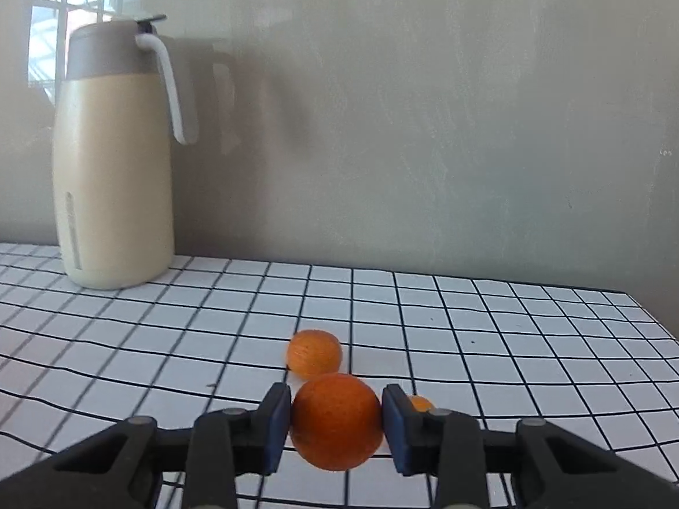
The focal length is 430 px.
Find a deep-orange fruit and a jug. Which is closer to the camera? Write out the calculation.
Deep-orange fruit: at (336, 429), depth ≈ 12.3 cm
Jug: at (117, 108), depth ≈ 34.0 cm
Depths: 12.3 < 34.0
Answer: deep-orange fruit
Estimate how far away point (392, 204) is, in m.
0.499
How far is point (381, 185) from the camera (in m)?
0.492
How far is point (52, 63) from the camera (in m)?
0.432
